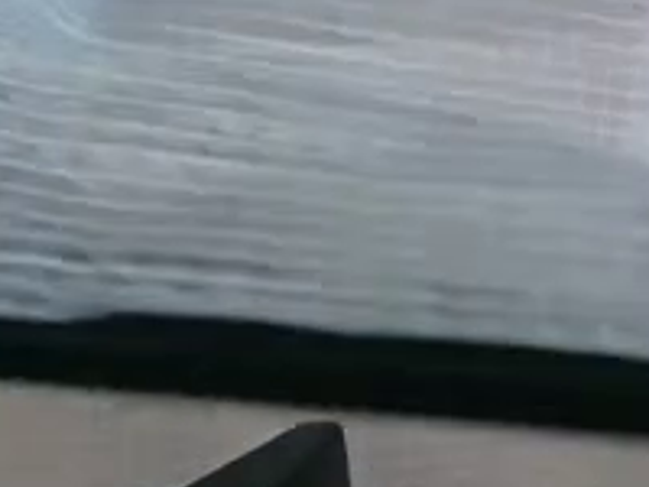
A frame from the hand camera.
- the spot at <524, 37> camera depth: 16.0 cm
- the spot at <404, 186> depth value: 15.9 cm
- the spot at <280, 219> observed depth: 16.2 cm
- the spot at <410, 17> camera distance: 16.6 cm
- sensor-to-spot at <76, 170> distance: 17.4 cm
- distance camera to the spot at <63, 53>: 18.2 cm
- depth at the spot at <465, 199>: 15.5 cm
